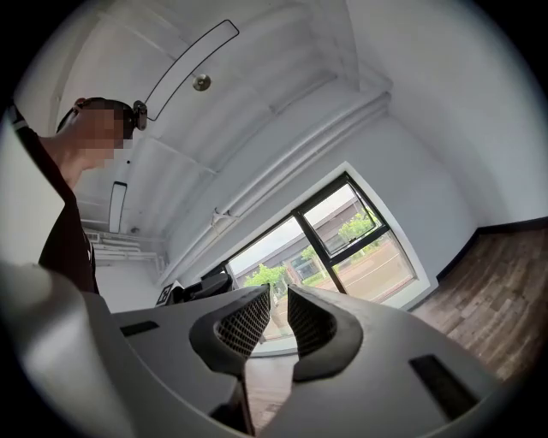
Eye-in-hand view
Can you see whether the surface at (376, 218) or the surface at (253, 275) is farther from the camera? Answer in a sentence.
Answer: The surface at (253, 275) lies farther out.
which of the surface at (378, 150) and the surface at (247, 227) does the camera see from farther away
Answer in a sentence.
Answer: I'd go with the surface at (247, 227).
How much farther off is the surface at (168, 236) than the surface at (185, 295) (meters)? Tell me briefly.
Answer: Roughly 2.66 m.
If you stretched a string from the surface at (185, 295) straight to the surface at (281, 189), how long would it be (meters)? Tell me briefly.
Answer: Looks like 1.54 m.
Give me the depth of the surface at (281, 189). (in meters) Answer in a sentence.
Answer: The surface at (281, 189) sits about 1.61 m away.
